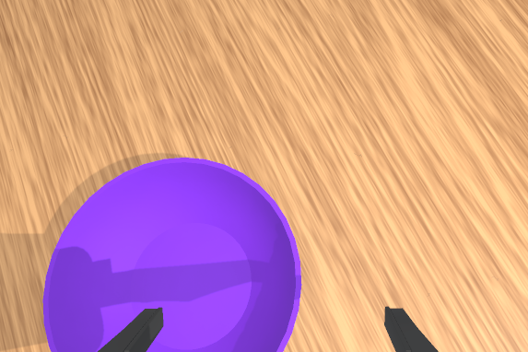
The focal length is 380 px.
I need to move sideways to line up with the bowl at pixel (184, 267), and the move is 6 cm left.
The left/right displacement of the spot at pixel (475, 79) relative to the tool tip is 13 cm right.
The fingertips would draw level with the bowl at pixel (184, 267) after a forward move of 8 cm.
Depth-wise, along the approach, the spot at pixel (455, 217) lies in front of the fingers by 9 cm.
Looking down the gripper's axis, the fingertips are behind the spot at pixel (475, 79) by 13 cm.
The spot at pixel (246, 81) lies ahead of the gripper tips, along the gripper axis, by 14 cm.
